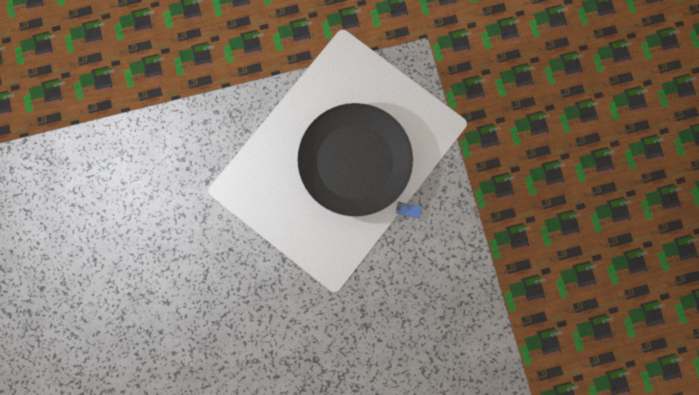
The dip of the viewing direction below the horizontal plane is 83°.
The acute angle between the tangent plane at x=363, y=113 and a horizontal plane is 35°.
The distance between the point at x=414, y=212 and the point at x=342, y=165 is 17.8cm.
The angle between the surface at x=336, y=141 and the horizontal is 0°.
